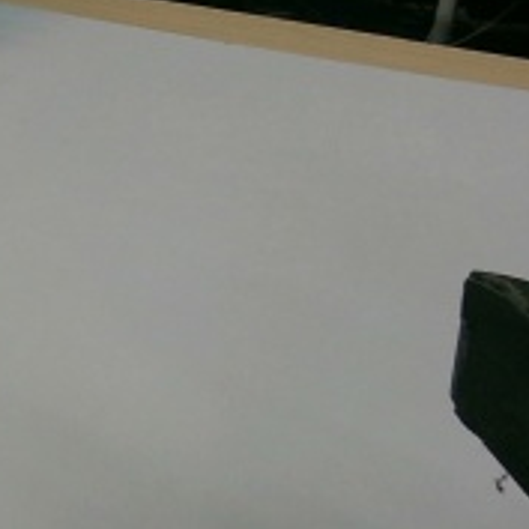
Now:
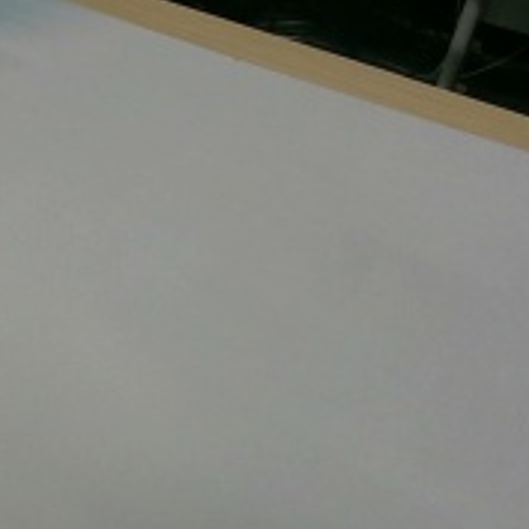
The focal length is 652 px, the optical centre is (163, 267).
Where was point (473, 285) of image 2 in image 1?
[521, 240]
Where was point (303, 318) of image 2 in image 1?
[340, 300]
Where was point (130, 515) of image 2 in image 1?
out of view
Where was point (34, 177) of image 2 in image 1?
[29, 189]
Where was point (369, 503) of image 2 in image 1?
[450, 498]
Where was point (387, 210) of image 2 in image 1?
[412, 174]
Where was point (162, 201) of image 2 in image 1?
[169, 196]
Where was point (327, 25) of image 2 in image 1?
[308, 12]
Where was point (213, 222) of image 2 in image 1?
[227, 211]
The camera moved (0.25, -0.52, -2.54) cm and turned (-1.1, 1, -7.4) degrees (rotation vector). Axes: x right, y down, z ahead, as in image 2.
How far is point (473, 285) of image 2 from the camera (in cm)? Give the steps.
Match in image 1: (521, 240)
Lens distortion: small
Corrected for the turn = (521, 240) rotated by (1.1, -1, 7.4) degrees = (508, 273)
Shift in x = 508 − 473 = 35 px
Pixels from centre = 508 − 163 = 345 px
Depth = (focal length × move right − pixels from centre × move ahead) / shift = (652 × 0.25 − 345 × (-2.54)) / 35 = (163 − (-876.3)) / 35 = 1039.3 / 35 = 29.7 cm
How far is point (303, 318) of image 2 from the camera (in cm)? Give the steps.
Match in image 1: (340, 300)
Lens distortion: small
Corrected for the turn = (340, 300) rotated by (1.1, -1, 7.4) degrees = (323, 309)
Shift in x = 323 − 303 = 20 px
Pixels from centre = 323 − 163 = 160 px
Depth = (focal length × move right − pixels from centre × move ahead) / shift = (652 × 0.25 − 160 × (-2.54)) / 20 = (163 − (-406.4)) / 20 = 569.4 / 20 = 28.5 cm
